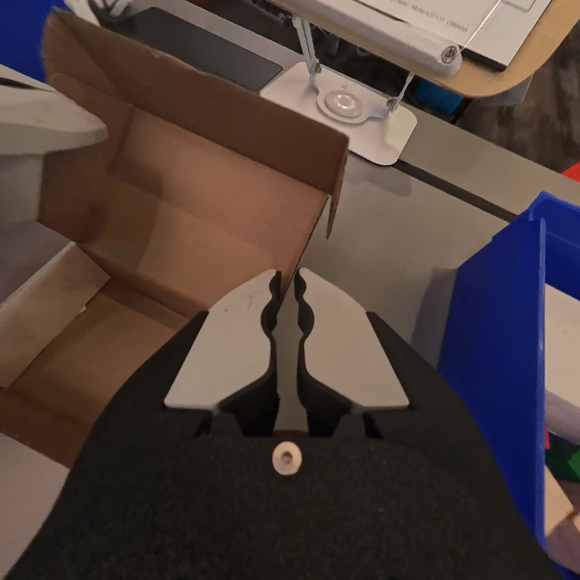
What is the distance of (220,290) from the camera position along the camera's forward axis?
16.1 cm

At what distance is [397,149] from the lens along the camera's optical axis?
1.191 feet

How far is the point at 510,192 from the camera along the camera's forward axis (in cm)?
37.1

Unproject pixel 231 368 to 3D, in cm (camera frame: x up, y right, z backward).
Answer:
(-2.3, -1.7, -7.2)

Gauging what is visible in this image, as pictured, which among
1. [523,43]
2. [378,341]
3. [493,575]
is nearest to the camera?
[493,575]

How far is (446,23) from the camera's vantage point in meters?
0.216

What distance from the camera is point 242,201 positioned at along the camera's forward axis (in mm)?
156

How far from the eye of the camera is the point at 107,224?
0.535ft

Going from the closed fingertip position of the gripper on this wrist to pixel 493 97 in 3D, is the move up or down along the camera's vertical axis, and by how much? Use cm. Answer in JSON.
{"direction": "up", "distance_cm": 127.4}

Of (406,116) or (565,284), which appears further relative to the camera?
(406,116)

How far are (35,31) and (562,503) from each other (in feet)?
1.897

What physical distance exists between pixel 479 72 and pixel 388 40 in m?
0.091

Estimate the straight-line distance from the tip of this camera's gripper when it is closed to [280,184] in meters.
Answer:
0.057

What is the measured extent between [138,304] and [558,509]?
1.098 feet

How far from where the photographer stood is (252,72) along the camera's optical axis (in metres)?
0.390

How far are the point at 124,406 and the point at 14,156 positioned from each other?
4.63 inches

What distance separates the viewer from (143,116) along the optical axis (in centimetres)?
15.5

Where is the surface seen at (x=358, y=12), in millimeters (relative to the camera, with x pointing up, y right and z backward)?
(250, 62, -219)

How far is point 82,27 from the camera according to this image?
0.112m

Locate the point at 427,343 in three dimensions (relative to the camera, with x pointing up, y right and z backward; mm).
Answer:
(-54, 138, -244)

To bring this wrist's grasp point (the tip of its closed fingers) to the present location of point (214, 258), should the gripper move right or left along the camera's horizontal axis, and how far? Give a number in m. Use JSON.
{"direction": "left", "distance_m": 0.049}

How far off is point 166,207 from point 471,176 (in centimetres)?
43.1

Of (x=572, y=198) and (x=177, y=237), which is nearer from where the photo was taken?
(x=177, y=237)

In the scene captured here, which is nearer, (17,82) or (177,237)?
(17,82)

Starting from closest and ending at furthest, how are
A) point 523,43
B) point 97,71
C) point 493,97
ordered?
point 97,71 → point 523,43 → point 493,97

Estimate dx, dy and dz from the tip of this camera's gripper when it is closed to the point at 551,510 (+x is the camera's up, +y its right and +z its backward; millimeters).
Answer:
(-155, 172, -16)

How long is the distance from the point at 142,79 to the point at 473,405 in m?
0.283
